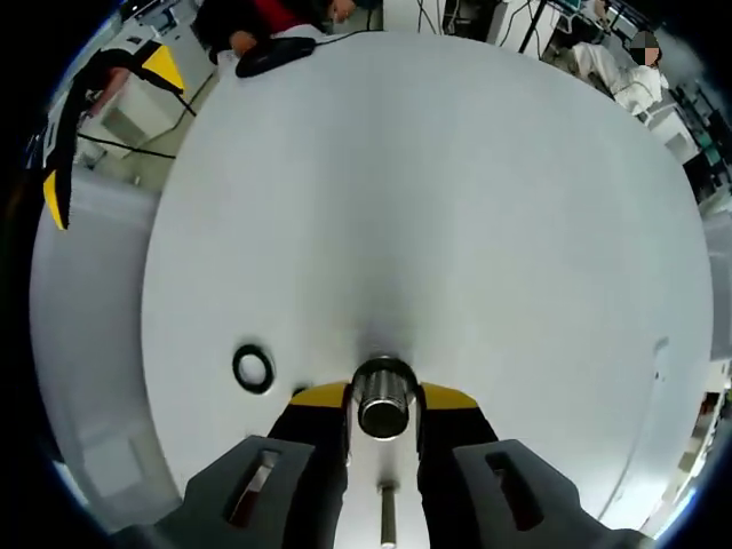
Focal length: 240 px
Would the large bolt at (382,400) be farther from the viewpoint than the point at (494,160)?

No

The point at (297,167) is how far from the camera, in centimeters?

About 16.6 centimeters

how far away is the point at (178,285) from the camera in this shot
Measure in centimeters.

About 15.7 centimeters

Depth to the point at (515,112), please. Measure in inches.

About 6.7 inches

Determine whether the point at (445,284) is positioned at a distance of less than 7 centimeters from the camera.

No

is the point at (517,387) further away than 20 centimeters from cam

No

